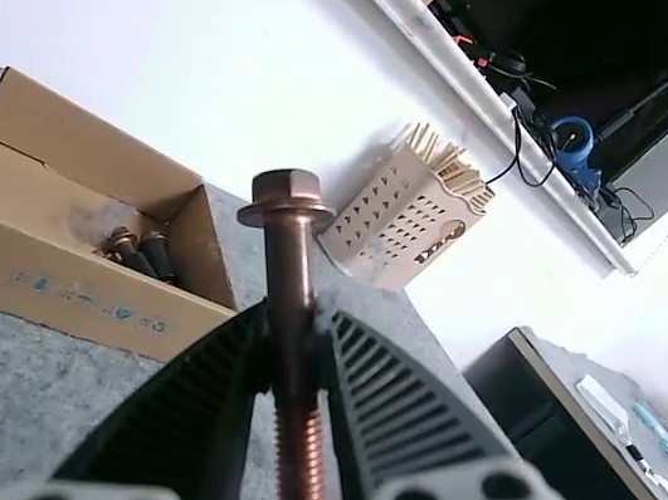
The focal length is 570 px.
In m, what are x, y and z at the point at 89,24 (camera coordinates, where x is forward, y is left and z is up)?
(0.421, 0.185, 0.171)

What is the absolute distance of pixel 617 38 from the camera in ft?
3.75

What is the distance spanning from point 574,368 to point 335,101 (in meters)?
1.13

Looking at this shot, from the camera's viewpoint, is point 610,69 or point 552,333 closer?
point 610,69

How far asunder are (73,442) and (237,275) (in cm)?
23.9

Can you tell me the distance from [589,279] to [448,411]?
1326 mm

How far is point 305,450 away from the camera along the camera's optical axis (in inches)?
4.13

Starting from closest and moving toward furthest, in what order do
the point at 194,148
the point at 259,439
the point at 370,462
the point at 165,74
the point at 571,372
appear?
the point at 370,462 < the point at 259,439 < the point at 165,74 < the point at 194,148 < the point at 571,372

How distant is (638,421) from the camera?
1485 millimetres

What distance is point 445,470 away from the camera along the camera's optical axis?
82 mm

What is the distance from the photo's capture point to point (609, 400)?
141.8 cm

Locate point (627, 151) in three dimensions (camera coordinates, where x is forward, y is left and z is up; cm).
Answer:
(135.8, -68.6, 23.2)

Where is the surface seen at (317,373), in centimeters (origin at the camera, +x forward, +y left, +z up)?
(11.4, 0.3, -2.5)

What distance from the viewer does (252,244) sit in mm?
547

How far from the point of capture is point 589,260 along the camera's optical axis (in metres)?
1.22

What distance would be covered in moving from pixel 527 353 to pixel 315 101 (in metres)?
0.93

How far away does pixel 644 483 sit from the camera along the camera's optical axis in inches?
41.89

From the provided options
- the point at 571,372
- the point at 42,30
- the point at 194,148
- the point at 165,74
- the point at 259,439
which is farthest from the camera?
the point at 571,372

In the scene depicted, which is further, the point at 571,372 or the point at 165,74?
the point at 571,372

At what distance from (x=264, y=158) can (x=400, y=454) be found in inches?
21.15

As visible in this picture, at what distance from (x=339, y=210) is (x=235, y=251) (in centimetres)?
24.5

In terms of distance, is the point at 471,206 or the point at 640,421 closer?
the point at 471,206

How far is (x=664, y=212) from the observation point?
1.37 m
